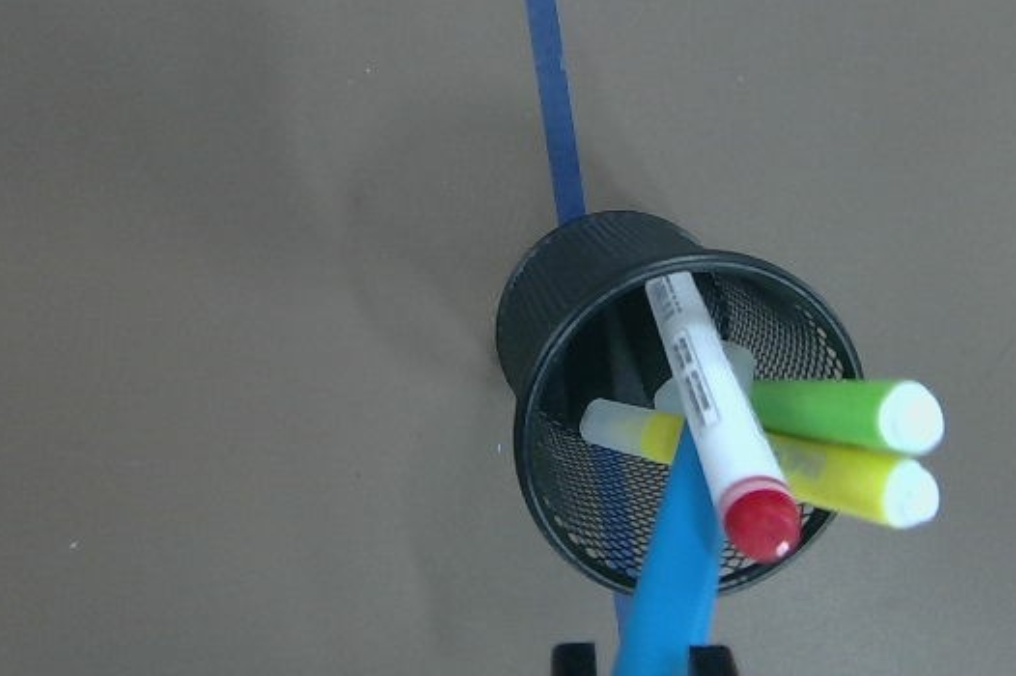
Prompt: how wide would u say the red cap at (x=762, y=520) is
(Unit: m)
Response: 0.013 meters

